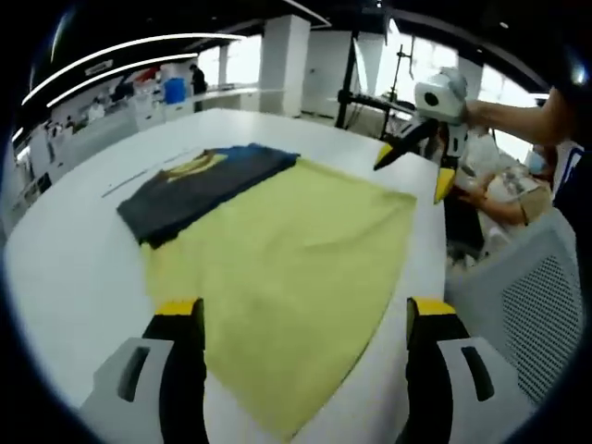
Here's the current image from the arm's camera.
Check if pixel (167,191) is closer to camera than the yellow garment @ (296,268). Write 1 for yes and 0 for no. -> 0
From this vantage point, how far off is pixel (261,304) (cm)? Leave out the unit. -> 15.2
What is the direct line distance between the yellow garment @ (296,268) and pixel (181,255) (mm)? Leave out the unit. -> 123
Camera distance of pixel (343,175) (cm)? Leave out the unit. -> 35.1
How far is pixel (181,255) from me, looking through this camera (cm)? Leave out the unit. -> 17.8
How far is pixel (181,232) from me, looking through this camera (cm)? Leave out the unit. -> 20.3
